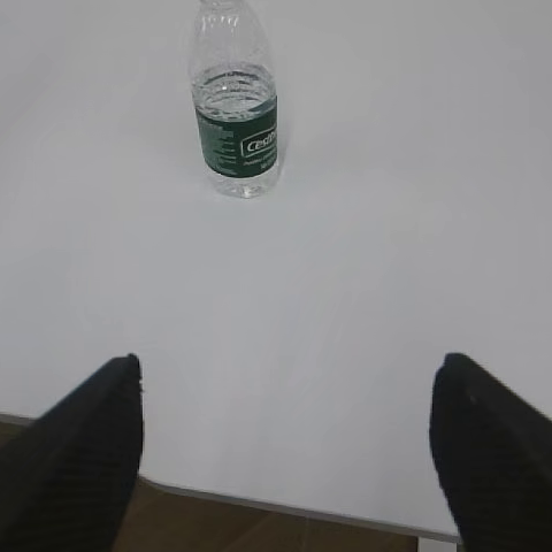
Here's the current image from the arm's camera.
You point straight at the bottle after moving 1.1 inches to the left and 0.3 inches up.
Along where the gripper points, the separation between its tips and the bottle is 11.8 inches.
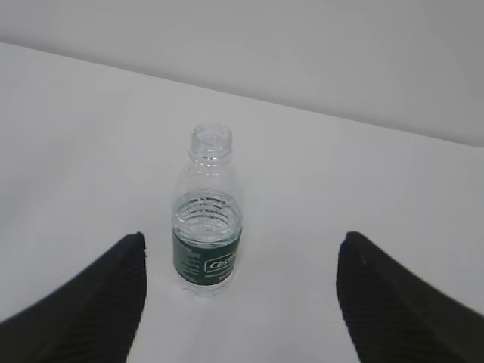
Along where the gripper points, the separation between its tips and the bottle is 6.0 inches.
